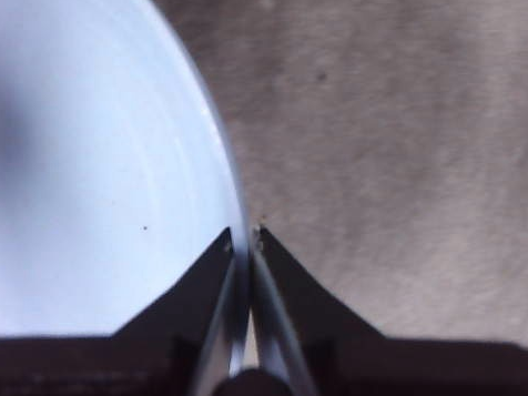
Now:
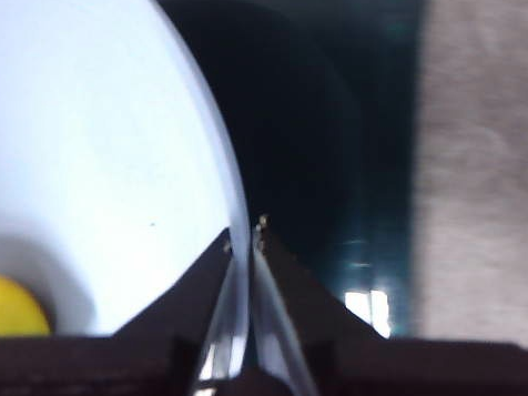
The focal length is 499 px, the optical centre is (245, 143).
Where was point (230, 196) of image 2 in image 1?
moved
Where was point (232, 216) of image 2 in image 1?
moved
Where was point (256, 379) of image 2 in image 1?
on the gripper
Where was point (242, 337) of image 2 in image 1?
moved
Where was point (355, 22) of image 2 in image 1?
out of view
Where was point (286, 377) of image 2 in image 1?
on the gripper
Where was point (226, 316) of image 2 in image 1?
on the gripper
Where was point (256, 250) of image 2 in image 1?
on the gripper
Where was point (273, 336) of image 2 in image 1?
on the gripper
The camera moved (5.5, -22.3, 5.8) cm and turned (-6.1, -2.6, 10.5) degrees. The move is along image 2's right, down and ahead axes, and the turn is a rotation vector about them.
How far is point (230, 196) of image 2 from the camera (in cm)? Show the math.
Same point in image 1: it moved, so can't triangulate
Depth by eye: about 11.3 cm
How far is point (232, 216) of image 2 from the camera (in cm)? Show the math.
Same point in image 1: it moved, so can't triangulate
Depth by eye: about 11.3 cm
